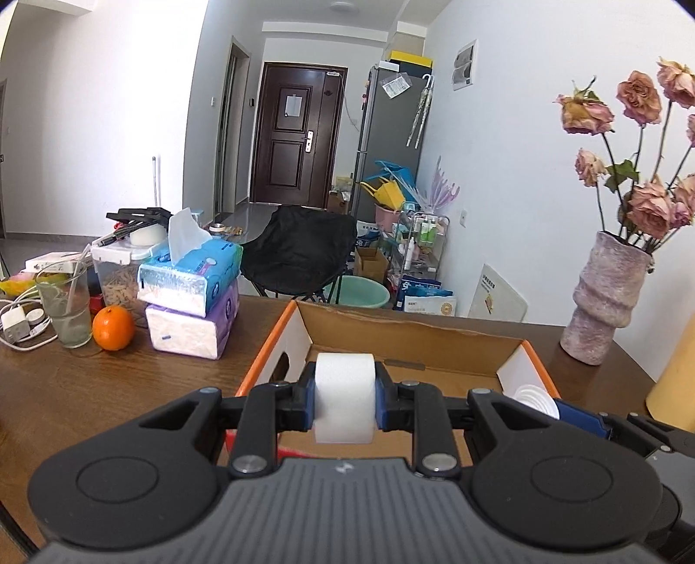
(1) how far away is the point at (609, 214) from the camera in this shot
(Unit: m) Format: JSON
Solution: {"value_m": 0.70}
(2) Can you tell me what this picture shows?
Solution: A black gripper holds a white cylindrical object over an open box on a brown table, with a room and a dark door behind it.
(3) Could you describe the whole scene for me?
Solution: A black two-fingered gripper is gripping a white object above an open box on a dark brown table. Tissue packs, an orange fruit and a glass sit on the left, and a vase of dried pink flowers stands on the right. Behind the table are a black folding chair, a cluttered shelf, a tall grey appliance and a dark brown door.
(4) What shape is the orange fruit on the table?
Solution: It is round.
